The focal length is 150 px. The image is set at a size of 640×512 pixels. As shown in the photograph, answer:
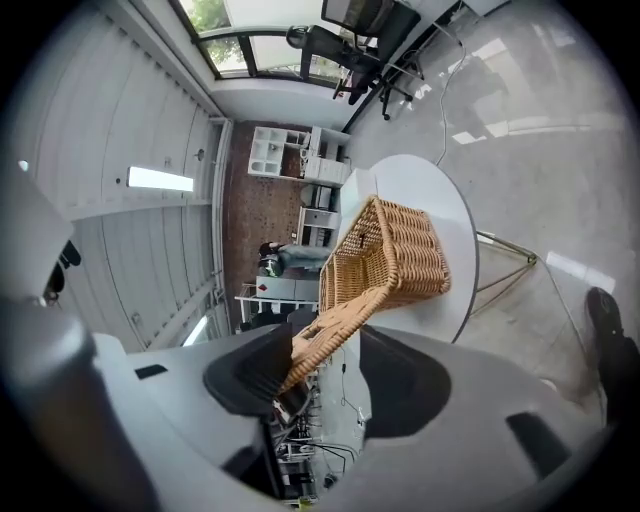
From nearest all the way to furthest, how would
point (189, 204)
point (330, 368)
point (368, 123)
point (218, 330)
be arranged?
point (368, 123), point (189, 204), point (330, 368), point (218, 330)

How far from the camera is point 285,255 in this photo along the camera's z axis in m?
2.308

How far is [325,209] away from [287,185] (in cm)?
100.3

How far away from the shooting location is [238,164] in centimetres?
275.9

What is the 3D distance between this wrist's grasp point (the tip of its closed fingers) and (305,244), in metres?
3.347

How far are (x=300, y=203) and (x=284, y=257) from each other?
4.894 feet

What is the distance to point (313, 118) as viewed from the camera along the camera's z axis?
2356 millimetres

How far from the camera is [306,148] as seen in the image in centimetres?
241.1

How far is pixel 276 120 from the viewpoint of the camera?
2.488 meters

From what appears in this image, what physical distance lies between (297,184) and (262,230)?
4.232 feet

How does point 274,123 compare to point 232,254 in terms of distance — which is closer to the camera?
point 274,123

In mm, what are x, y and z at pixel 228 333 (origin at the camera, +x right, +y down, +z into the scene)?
(-2785, 2424, 3804)

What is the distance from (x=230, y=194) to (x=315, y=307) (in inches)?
127.91

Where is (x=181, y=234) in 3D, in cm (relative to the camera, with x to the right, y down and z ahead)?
(-250.7, -32.7, 213.1)

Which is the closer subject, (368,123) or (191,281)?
(368,123)

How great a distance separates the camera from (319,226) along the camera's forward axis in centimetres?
300.9

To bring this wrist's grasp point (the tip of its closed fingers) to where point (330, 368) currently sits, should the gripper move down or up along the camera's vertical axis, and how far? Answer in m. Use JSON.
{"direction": "down", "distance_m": 2.035}

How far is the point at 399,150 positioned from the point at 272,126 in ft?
9.493

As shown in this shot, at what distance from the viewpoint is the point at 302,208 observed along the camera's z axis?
2767 millimetres

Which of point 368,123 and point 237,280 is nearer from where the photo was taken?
point 368,123

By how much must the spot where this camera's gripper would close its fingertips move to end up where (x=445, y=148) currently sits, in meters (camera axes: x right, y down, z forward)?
(0.774, -0.699, 0.560)

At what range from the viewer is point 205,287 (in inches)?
115.55

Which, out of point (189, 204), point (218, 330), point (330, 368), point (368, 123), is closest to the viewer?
point (368, 123)

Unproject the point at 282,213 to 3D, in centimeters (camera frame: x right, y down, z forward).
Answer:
(-86.6, -87.2, 324.4)

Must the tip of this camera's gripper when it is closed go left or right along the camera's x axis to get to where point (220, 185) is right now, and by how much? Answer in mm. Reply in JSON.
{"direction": "left", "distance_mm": 2089}

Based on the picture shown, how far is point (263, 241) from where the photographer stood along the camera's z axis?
3.378 m

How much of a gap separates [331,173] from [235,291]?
3.658 m
